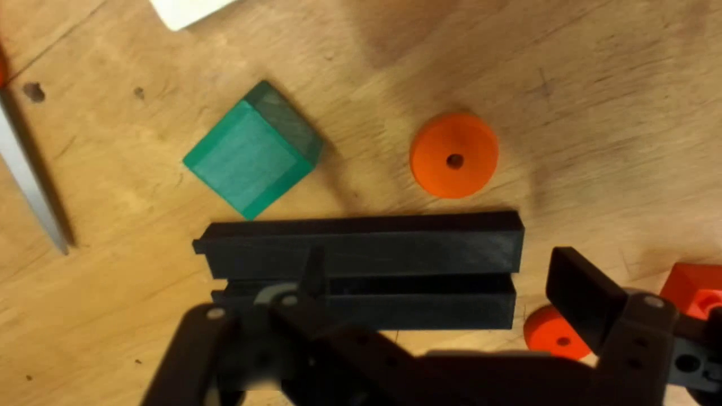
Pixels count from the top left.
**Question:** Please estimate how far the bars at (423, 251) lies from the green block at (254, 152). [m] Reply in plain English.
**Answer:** 0.085 meters or so.

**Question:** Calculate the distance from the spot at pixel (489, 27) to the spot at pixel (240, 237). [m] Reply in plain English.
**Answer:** roughly 0.138 meters

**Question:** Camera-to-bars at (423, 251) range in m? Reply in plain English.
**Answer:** It's roughly 0.186 meters from the lens.

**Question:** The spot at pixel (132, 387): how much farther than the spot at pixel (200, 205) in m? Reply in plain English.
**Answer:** About 0.091 meters further away.

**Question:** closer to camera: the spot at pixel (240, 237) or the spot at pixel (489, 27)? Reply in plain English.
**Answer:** That would be the spot at pixel (489, 27).

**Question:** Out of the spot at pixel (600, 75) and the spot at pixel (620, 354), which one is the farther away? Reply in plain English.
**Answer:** My answer is the spot at pixel (600, 75).

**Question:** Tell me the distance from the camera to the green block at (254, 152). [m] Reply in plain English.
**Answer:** Estimated at 0.154 meters.

